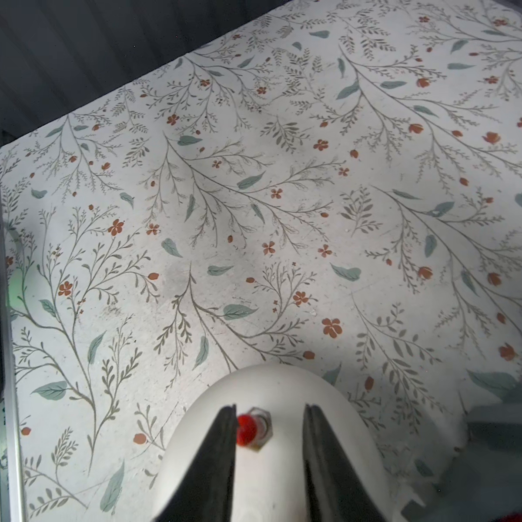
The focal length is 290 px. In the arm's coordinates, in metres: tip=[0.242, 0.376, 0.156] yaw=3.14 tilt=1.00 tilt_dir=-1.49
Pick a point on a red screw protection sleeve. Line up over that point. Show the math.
Red screw protection sleeve: at (247, 428)
Spot straight below the gripper: (284, 427)
Error right in the picture ≈ -0.012 m
Error up in the picture ≈ -0.001 m
Picture right, in the arm's axes = (cos(yaw), sin(yaw)) = (cos(3.14), sin(3.14)) = (-1.000, 0.002)
Picture up, in the arm's axes = (-sin(yaw), cos(yaw)) = (-0.002, -1.000)
Move = error right * picture right + error up * picture up = -0.012 * (-1.000, 0.002) + (-0.001) * (-0.002, -1.000) = (0.012, 0.001) m
Target = tip + move = (0.242, 0.376) + (0.012, 0.001) = (0.254, 0.377) m
Length of the move = sqrt(0.012^2 + 0.001^2) = 0.012 m
Lined up before moving (within 0.02 m)? 0.012 < 0.02, so yes
